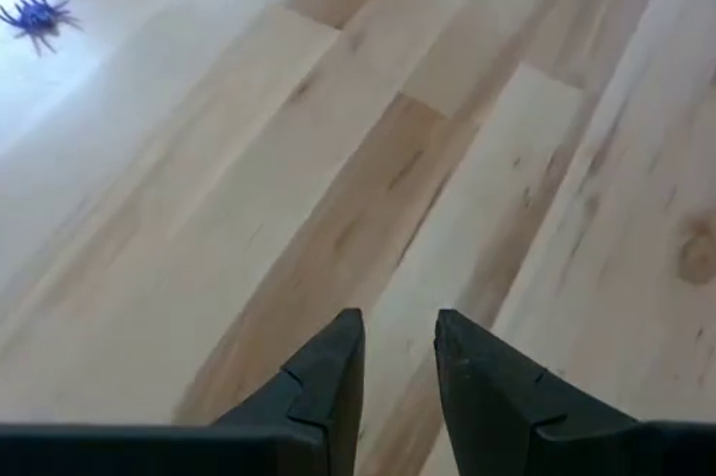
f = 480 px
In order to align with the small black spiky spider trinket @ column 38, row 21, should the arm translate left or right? Left.
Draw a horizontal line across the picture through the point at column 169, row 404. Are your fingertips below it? No.
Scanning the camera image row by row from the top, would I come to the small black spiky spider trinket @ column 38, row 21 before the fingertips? Yes.
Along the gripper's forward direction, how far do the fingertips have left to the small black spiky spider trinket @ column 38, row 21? 171 millimeters.
